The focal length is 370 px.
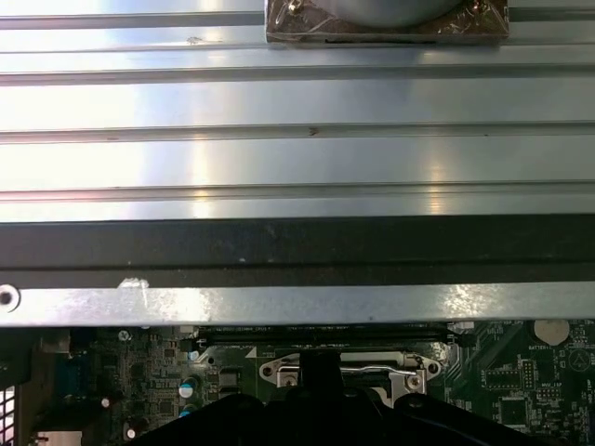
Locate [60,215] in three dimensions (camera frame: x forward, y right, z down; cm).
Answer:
(24.2, -15.5, -0.8)

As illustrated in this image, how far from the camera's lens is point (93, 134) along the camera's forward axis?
0.244 metres

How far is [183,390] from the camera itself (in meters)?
0.200

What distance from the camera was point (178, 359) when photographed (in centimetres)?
20.9

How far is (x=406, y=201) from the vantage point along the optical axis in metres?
0.244

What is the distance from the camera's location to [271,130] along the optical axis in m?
0.245

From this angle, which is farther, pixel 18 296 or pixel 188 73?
pixel 188 73

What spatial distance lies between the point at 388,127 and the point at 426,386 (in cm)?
16.0

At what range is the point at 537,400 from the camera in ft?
0.681

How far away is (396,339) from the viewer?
209 millimetres

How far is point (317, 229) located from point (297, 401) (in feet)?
0.221

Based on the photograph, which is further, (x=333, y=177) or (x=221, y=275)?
(x=333, y=177)

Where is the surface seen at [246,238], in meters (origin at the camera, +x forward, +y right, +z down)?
(0.064, -0.008, 0.002)

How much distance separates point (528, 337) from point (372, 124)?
0.159 meters

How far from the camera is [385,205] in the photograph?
24.3 centimetres

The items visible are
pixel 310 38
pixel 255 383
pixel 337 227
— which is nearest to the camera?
pixel 337 227

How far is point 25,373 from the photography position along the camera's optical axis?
178mm

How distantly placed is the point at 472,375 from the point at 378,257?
0.186 m

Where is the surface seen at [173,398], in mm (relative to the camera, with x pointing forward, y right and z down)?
(208, -69, 97)

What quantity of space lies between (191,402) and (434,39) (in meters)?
0.271

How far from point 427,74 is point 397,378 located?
0.634 feet

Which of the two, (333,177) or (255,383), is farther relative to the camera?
(333,177)

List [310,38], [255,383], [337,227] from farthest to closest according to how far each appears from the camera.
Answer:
[310,38] → [255,383] → [337,227]
